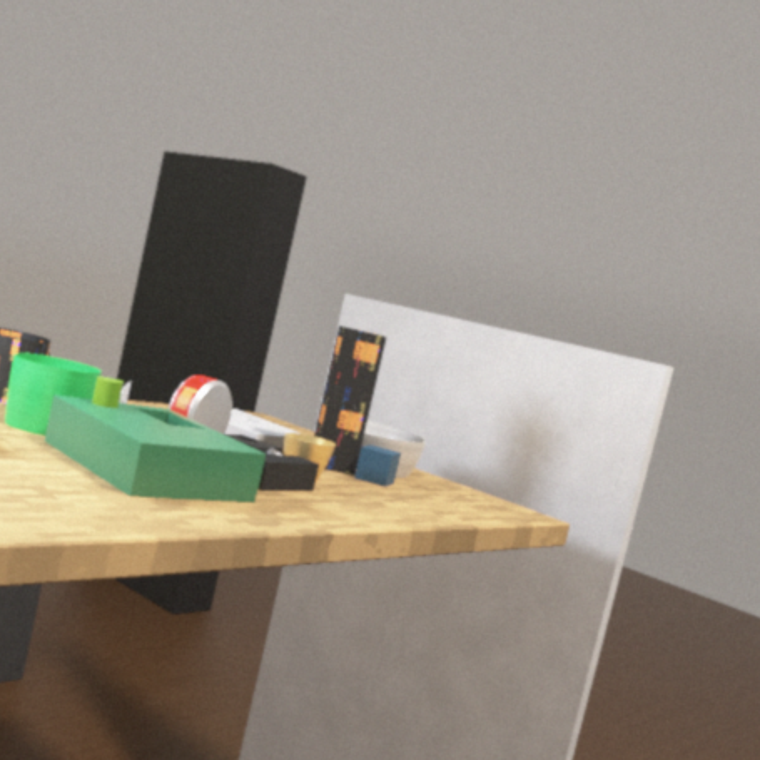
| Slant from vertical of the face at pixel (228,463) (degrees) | 0 |
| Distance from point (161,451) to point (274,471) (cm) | 17 |
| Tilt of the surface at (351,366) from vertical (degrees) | 0 |
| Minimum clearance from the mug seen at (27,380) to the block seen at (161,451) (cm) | 2 |
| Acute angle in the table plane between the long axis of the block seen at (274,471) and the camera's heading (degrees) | 39 |
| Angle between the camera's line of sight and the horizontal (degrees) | 4 |
